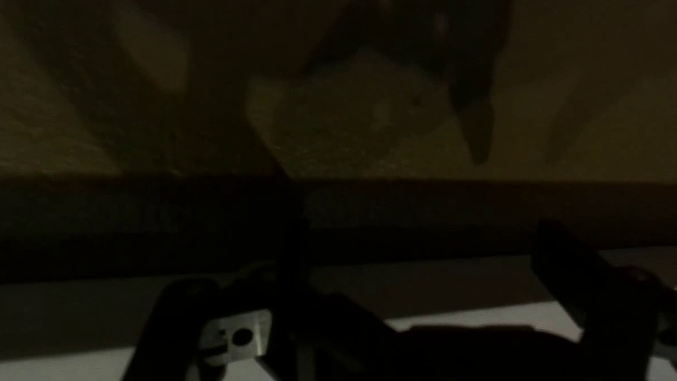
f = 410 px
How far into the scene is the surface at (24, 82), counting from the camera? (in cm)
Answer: 11.7 cm
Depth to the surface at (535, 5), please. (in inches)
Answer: 6.2 in
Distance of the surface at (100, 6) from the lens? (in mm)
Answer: 116 mm
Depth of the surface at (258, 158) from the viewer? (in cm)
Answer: 14.6 cm
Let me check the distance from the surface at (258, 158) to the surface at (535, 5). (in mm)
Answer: 120 mm
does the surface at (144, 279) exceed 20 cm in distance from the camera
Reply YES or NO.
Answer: NO
